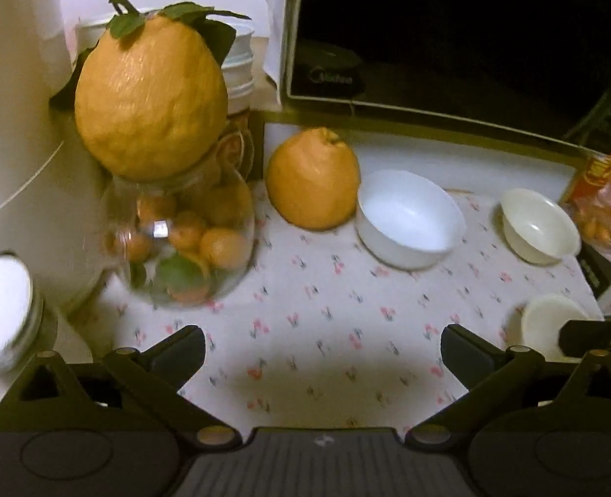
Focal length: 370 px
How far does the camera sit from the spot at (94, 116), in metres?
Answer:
0.164 m
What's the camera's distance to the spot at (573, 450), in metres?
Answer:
0.044 m
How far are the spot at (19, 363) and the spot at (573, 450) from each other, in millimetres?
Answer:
235 mm
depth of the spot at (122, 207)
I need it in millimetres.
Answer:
252 mm
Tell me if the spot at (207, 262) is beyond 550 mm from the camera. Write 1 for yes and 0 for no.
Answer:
0
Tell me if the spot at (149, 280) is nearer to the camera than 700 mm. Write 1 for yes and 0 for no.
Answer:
1
